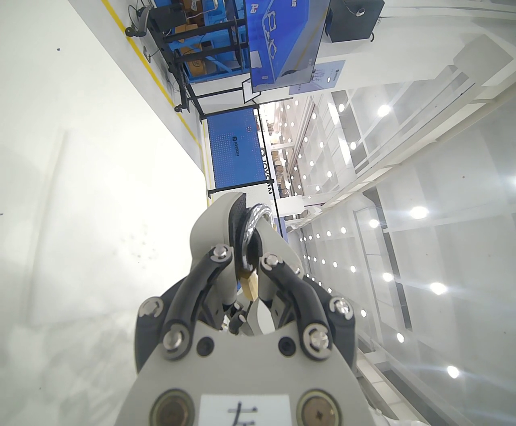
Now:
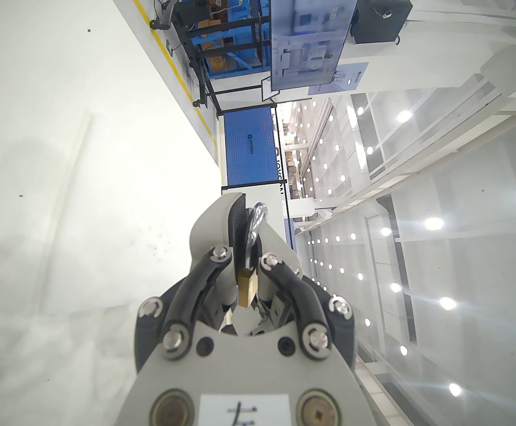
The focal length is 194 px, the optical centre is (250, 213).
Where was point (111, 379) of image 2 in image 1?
[103, 386]
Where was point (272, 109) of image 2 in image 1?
[255, 110]
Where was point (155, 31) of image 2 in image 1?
[131, 38]
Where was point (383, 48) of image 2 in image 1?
[358, 45]
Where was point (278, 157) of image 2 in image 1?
[264, 157]
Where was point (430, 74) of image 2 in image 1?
[405, 68]
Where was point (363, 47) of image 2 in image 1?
[339, 46]
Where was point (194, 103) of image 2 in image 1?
[176, 108]
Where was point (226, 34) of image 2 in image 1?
[203, 38]
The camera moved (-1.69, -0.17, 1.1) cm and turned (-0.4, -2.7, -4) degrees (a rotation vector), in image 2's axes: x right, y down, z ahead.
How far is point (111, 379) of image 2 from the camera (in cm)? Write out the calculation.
In image 1: (103, 386)
Lens distortion: too large to triangulate
Depth by eye ≈ 20.3 cm
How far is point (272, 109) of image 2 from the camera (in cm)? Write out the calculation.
In image 1: (255, 110)
Lens distortion: small
With the camera's turn undone = (255, 110) rotated by (0.4, 2.7, 4) degrees = (271, 109)
Parallax in x = 271 − 272 = -1 px, too small to triangulate
Depth by eye ≈ 353.1 cm
